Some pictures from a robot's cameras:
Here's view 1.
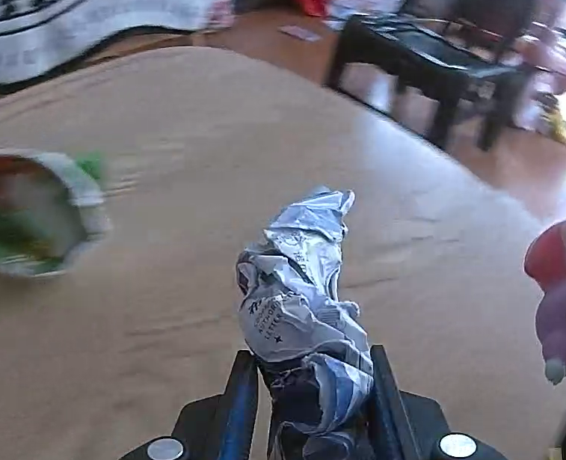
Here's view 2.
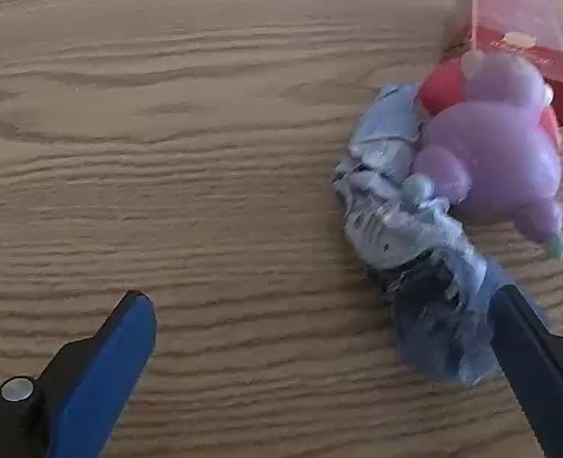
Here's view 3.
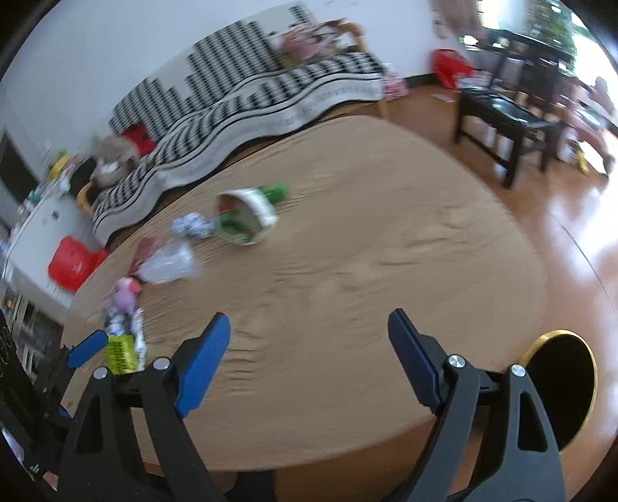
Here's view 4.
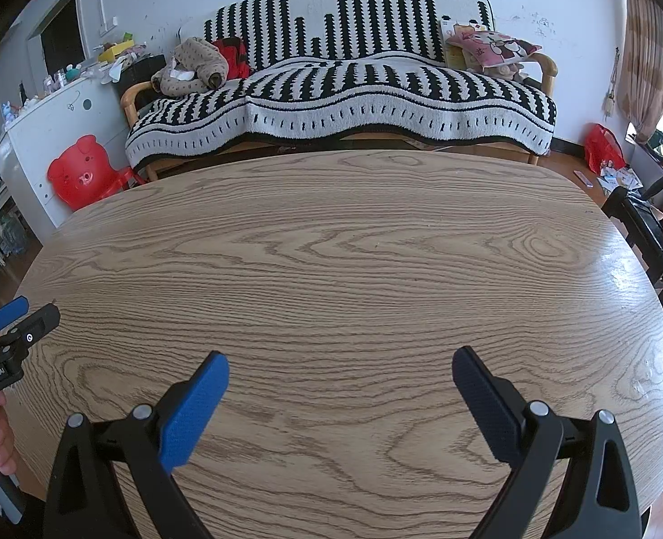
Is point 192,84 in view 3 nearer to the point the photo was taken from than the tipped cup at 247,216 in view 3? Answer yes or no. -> no
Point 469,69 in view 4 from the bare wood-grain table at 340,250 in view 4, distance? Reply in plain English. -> The distance is about 110.5 cm.
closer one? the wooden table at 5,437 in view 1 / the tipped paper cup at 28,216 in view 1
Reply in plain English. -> The wooden table is closest.
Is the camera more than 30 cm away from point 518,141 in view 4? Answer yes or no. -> yes
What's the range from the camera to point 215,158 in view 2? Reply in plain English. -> I'd estimate 17.7 cm.
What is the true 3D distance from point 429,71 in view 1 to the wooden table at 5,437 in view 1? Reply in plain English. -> That's roughly 106.8 cm.
